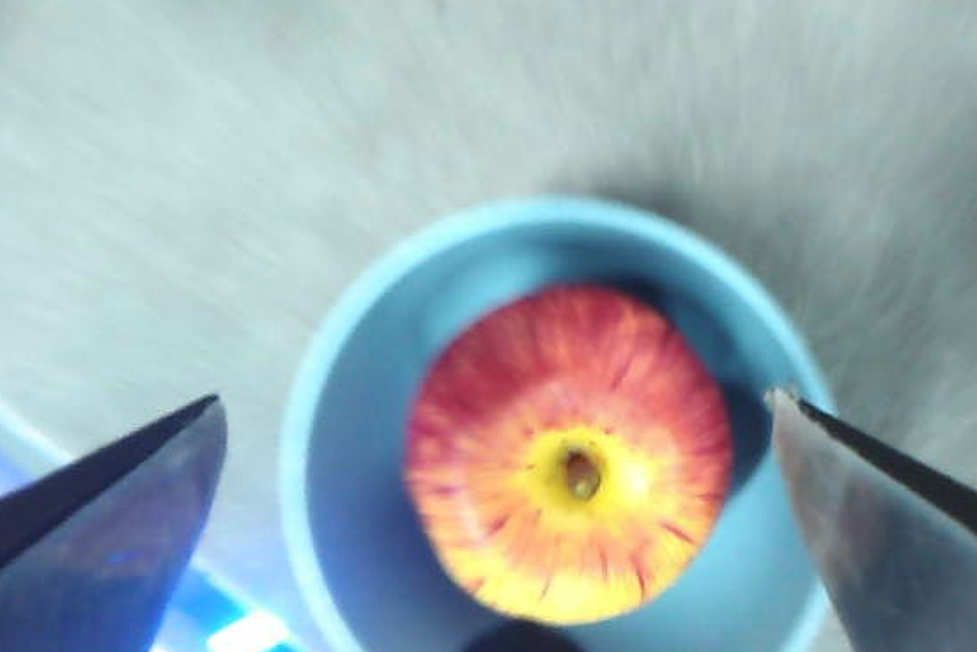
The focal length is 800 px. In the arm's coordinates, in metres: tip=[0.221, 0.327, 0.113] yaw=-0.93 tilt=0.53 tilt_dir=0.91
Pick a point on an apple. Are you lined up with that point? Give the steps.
Apple: pixel (570, 452)
Spot straight below the gripper: (546, 432)
Offset right in the picture ≈ 0.004 m
Offset up in the picture ≈ -0.004 m
Picture right, in the arm's axes = (cos(yaw), sin(yaw)) = (cos(-0.93), sin(-0.93)) = (0.598, -0.802)
Picture up, in the arm's axes = (-sin(yaw), cos(yaw)) = (0.802, 0.598)
Move = offset right · picture right + offset up · picture up = 0.004 · (0.598, -0.802) + (-0.004) · (0.802, 0.598) = (-0.001, -0.006) m
Target = tip + move = (0.221, 0.327) + (-0.001, -0.006) = (0.220, 0.321) m
Distance to move = √((-0.001)² + (-0.006)²) = 0.006 m
Lined up (within 0.02 m)? 0.006 < 0.02, so yes
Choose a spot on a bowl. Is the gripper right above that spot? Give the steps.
Bowl: pixel (356, 442)
Spot straight below the gripper: (546, 432)
Offset right in the picture ≈ -0.051 m
Offset up in the picture ≈ -0.005 m
Picture right, in the arm's axes = (cos(yaw), sin(yaw)) = (cos(-0.93), sin(-0.93)) = (0.598, -0.802)
Picture up, in the arm's axes = (-sin(yaw), cos(yaw)) = (0.802, 0.598)
Move = offset right · picture right + offset up · picture up = -0.051 · (0.598, -0.802) + (-0.005) · (0.802, 0.598) = (-0.035, 0.038) m
Target = tip + move = (0.221, 0.327) + (-0.035, 0.038) = (0.186, 0.365) m
Distance to move = √((-0.035)² + 0.038²) = 0.052 m
Lined up (within 0.02 m)? 0.052 ≥ 0.02, so no
